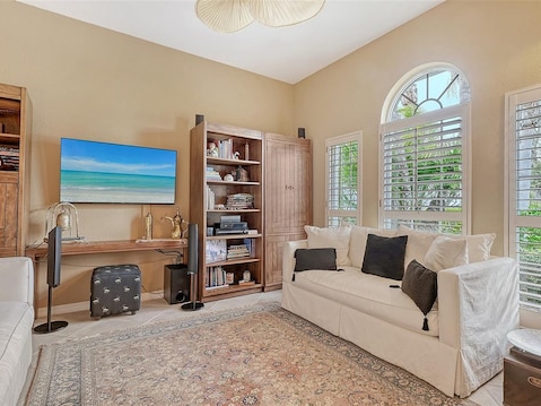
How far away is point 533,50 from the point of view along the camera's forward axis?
2328 mm

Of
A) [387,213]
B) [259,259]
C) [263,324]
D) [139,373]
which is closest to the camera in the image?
[139,373]

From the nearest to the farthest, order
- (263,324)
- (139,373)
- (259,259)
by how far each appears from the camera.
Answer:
(139,373)
(263,324)
(259,259)

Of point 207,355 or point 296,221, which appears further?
point 296,221

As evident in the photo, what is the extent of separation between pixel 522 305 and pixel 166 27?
429cm

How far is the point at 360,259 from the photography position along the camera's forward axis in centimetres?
307

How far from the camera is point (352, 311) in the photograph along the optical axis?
2430mm

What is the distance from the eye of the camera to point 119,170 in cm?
341

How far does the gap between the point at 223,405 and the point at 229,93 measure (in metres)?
3.75

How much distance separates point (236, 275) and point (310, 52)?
3.11m

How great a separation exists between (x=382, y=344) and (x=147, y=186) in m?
2.92

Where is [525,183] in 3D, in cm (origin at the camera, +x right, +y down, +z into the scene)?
(200, -15, 235)

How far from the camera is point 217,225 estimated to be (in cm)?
383

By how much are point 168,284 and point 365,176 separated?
2675 mm

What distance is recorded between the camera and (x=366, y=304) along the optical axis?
91.5 inches

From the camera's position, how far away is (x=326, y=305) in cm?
267

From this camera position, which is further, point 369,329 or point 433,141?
point 433,141

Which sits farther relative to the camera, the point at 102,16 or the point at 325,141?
the point at 325,141

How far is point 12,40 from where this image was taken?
2.99m

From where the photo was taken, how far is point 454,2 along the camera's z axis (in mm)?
2828

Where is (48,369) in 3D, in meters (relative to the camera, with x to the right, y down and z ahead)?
(-1.50, 1.12, 2.06)

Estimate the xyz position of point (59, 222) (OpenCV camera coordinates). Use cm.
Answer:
(-209, 19, 302)

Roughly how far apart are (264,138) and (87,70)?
6.98ft
